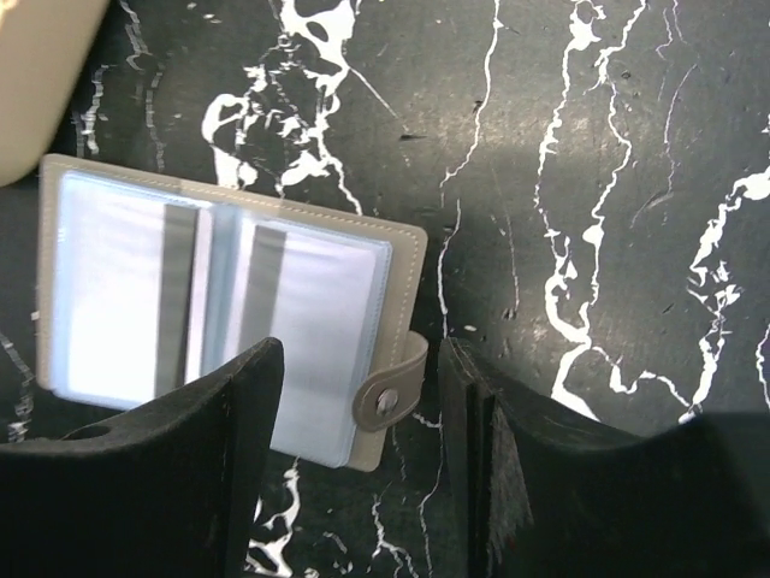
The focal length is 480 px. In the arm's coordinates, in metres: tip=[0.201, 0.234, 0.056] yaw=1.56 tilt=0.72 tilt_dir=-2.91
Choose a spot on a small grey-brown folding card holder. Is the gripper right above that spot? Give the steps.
Small grey-brown folding card holder: pixel (166, 273)
Where the gripper would land: (379, 322)
Offset right in the picture ≈ -0.084 m
Offset up in the picture ≈ 0.016 m
Picture right, in the arm's axes = (cos(yaw), sin(yaw)) = (cos(1.56), sin(1.56)) = (0.011, 1.000)
Picture up, in the arm's axes = (-sin(yaw), cos(yaw)) = (-1.000, 0.011)
Move = offset right · picture right + offset up · picture up = -0.084 · (0.011, 1.000) + 0.016 · (-1.000, 0.011) = (-0.017, -0.084) m
Target = tip + move = (0.201, 0.234) + (-0.017, -0.084) = (0.184, 0.150) m
Length of the move = √((-0.017)² + (-0.084)²) = 0.086 m
Lined up (within 0.02 m)? 0.086 ≥ 0.02, so no
